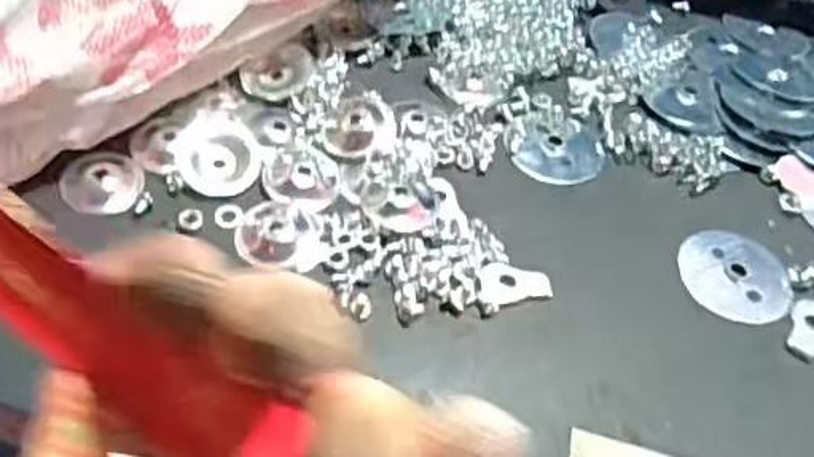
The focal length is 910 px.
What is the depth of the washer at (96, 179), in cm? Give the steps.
Endpoints: (57, 184), (144, 184)
True span ~ 3.6 cm
Span in the image = 144 - 57 = 87 px
Distance = focal length * true span / span in the image = 910 * 3.6 / 87 = 37.7 cm
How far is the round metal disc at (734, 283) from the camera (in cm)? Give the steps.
Endpoints: (680, 277), (789, 277)
True span ~ 4.5 cm
Span in the image = 789 - 680 = 109 px
Distance = focal length * true span / span in the image = 910 * 4.5 / 109 = 37.6 cm
